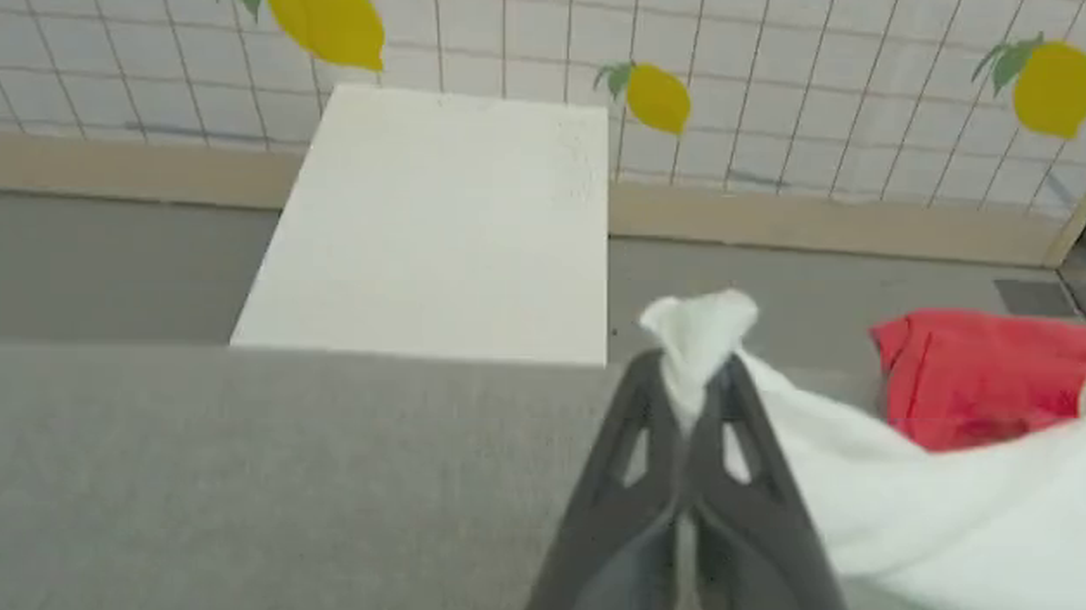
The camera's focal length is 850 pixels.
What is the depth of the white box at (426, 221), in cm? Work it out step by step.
Real span: about 22.4 cm
Endpoints: (282, 213), (607, 232)
Span in pixels = sqrt((607 - 282)^2 + (232 - 213)^2) = 326 px
Depth = focal length * real span / span in pixels = 850 * 22.4 / 326 = 58.4 cm
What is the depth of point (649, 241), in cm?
82.7
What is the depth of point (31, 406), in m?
0.213
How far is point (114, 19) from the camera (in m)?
0.628
